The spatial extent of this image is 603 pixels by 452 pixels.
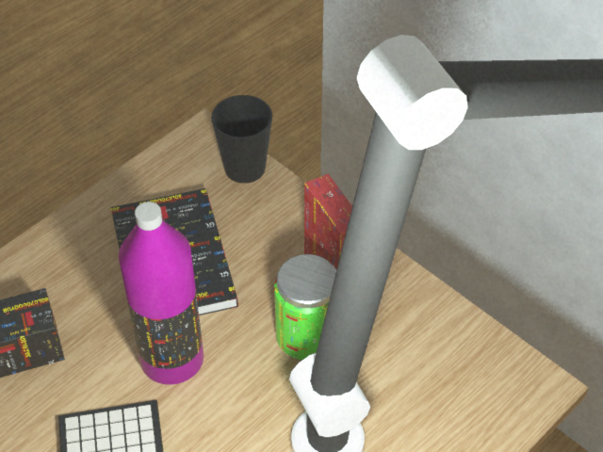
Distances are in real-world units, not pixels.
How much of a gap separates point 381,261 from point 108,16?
2.04 m

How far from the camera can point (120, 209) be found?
5.580 ft

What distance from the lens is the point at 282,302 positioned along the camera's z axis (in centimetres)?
147.3

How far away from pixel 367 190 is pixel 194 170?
0.73 meters

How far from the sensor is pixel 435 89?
3.193ft

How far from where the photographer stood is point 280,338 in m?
1.54

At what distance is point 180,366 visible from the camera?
4.931 feet

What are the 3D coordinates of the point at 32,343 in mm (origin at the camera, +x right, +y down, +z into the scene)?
(-357, 156, 1504)

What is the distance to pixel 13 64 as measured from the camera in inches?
113.74

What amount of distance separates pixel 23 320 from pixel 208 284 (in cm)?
26.4

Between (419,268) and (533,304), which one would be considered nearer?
(419,268)

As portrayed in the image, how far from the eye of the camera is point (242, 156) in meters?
1.70

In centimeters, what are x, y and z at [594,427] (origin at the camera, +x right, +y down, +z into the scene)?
(55.1, 37.9, 212.5)

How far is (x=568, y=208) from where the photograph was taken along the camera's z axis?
5.959 ft

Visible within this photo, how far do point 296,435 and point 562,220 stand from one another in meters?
0.65

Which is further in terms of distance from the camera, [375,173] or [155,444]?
[155,444]

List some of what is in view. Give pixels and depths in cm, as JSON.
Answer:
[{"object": "jar", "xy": [301, 303], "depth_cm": 145.3}]

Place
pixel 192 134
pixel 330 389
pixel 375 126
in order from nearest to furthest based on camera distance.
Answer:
1. pixel 375 126
2. pixel 330 389
3. pixel 192 134
